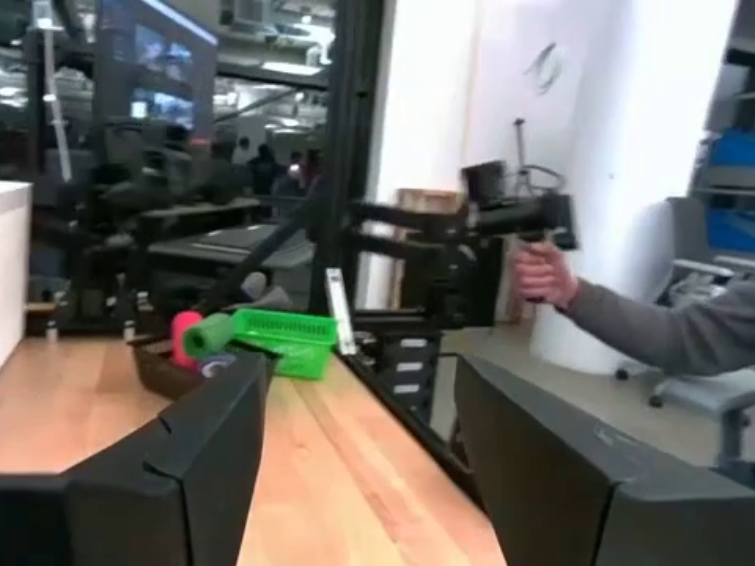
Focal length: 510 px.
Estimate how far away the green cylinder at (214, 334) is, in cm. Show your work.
Real size ≈ 6.0 cm
Edge pixels: (184, 349), (233, 325)
Size in the image = √((233 − 184)² + (349 − 325)²) = 55 px
Distance = focal length × real size ÷ size in the image = 510 × 6.0 ÷ 55 = 55.6 cm
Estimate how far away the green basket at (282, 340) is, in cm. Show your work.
Real size ≈ 10.8 cm
Edge pixels: (238, 338), (330, 349)
Size in the image = √((330 − 238)² + (349 − 338)²) = 93 px
Distance = focal length × real size ÷ size in the image = 510 × 10.8 ÷ 93 = 59.2 cm
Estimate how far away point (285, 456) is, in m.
0.44
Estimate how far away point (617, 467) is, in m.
0.06
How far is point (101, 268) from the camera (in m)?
0.74
